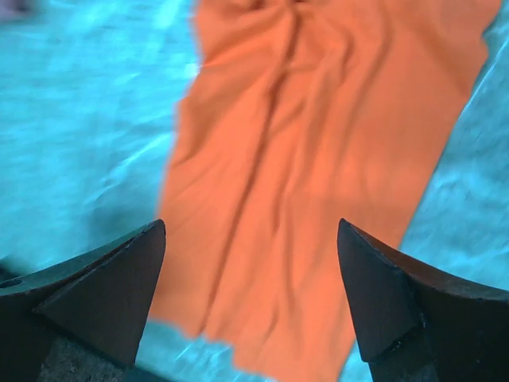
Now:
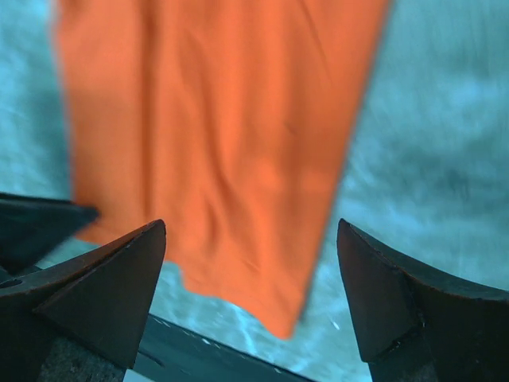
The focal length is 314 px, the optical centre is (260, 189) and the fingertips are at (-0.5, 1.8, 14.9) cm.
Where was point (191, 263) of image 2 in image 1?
[246, 346]
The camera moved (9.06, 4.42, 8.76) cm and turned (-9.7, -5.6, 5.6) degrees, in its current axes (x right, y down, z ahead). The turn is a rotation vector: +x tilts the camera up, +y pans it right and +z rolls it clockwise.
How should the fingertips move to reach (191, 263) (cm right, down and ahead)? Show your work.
Same point in image 1: (246, 346)
Lens distortion: small
With the camera's turn undone = (246, 346) rotated by (9.7, 5.6, -5.6) degrees = (289, 284)
Shift in x = 289 - 191 = 98 px
Pixels from centre = 289 - 260 = 29 px
Depth = (focal length × move right - pixels from centre × move ahead) / shift = (314 × 9.06 - 29 × 8.76) / 98 = (2844.84 - 254.04) / 98 = 2590.8 / 98 = 26.4 cm
Right of the camera = (x - centre x) × depth / focal length = (191 - 260) × 26.4 / 314 = -5.8 cm
Down from the camera = (y - centre y) × depth / focal length = (263 - 189) × 26.4 / 314 = 6.2 cm
From the fingertips = (right, down, depth) - fingertips = (-5.8, 6.2, 26.4) - (-0.5, 1.8, 14.9) = (-5.3, 4.4, 11.5) cm
Between the fingers? no
